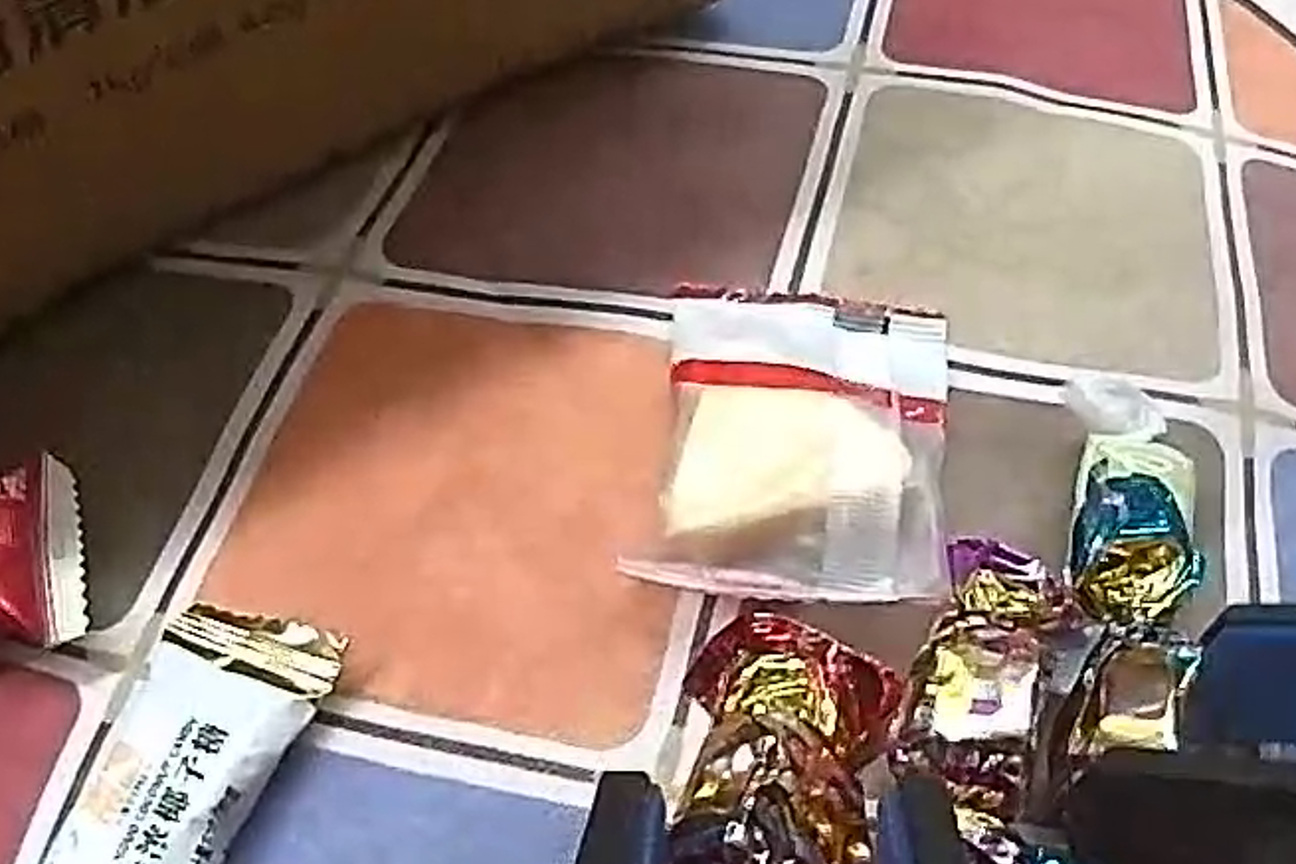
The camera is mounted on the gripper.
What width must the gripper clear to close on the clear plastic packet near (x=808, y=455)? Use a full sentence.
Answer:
The clear plastic packet near (x=808, y=455) is approximately 1.4 in in width.
